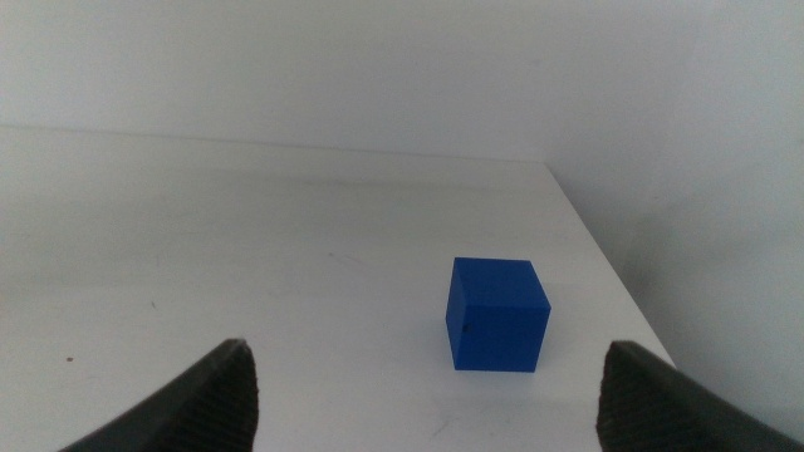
1. The blue cube @ (498, 313): how far in front of the fingers, along the direction the hand points in m?
0.187
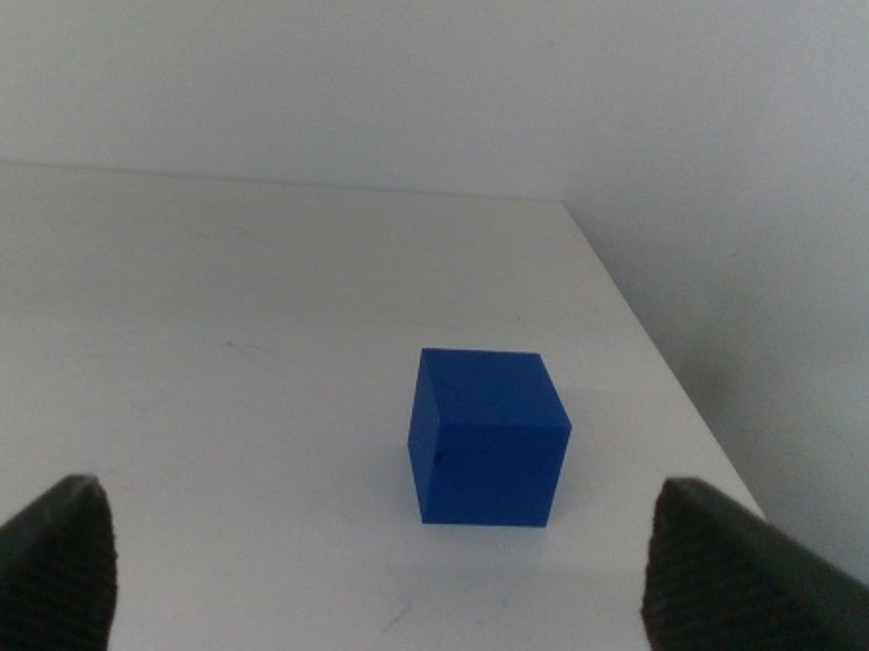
2. The blue cube @ (491, 438): how far in front of the fingers, along the direction the hand points in m?
0.187
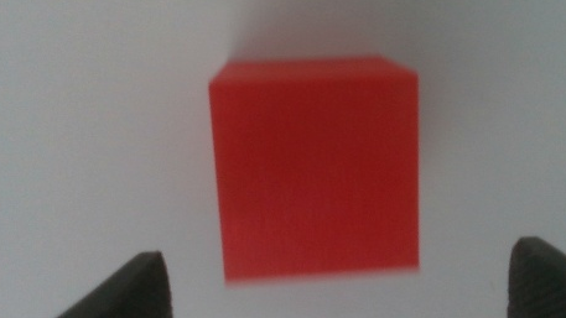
3. The red cube @ (315, 168): how far in front of the fingers, along the direction the hand points in m?
0.024
